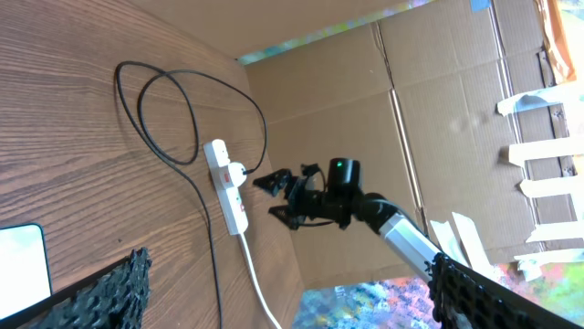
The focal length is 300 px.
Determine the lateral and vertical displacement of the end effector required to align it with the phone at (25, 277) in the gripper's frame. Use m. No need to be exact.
Left by 0.24 metres and down by 0.13 metres.

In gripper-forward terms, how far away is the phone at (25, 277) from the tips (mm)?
Around 118 millimetres.

